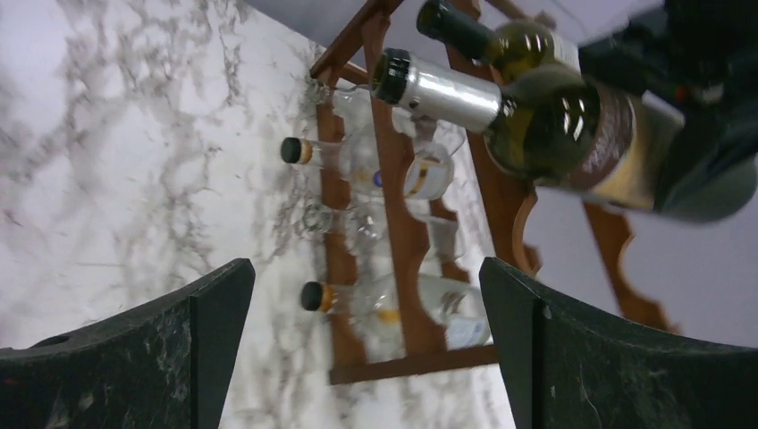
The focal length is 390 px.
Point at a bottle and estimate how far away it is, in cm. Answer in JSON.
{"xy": [567, 130], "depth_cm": 22.2}
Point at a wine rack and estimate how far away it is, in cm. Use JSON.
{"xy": [509, 197], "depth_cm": 28.4}
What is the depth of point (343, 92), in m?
0.540
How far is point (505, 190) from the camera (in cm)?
28.6
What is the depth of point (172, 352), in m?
0.091
